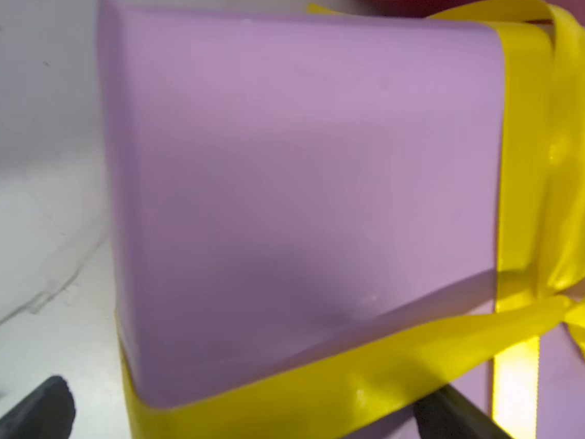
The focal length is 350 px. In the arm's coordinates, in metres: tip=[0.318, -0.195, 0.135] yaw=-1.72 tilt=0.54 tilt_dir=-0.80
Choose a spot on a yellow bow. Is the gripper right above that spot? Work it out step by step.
Yellow bow: pixel (399, 368)
Going straight down, the gripper lands at: (249, 396)
Offset right in the image ≈ 0.026 m
Offset up in the image ≈ 0.017 m
Image right, in the arm's axes = (cos(yaw), sin(yaw)) = (cos(-1.72), sin(-1.72)) = (-0.149, -0.989)
Image up, in the arm's axes = (-sin(yaw), cos(yaw)) = (0.989, -0.149)
Move = offset right · image right + offset up · image up = 0.026 · (-0.149, -0.989) + 0.017 · (0.989, -0.149) = (0.013, -0.028) m
Goal = tip + move = (0.318, -0.195) + (0.013, -0.028) = (0.331, -0.223) m
Distance to move = √(0.013² + (-0.028)²) = 0.031 m
Lined up (within 0.02 m)? 0.031 ≥ 0.02, so no
